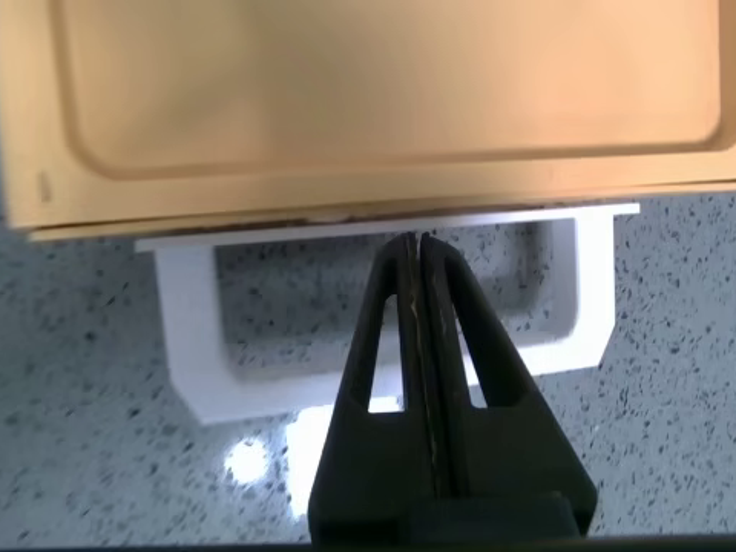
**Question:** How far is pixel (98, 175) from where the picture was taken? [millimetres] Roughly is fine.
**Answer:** 102

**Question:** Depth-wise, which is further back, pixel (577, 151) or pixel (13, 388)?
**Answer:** pixel (13, 388)

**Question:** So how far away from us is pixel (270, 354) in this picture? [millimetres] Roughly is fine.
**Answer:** 188

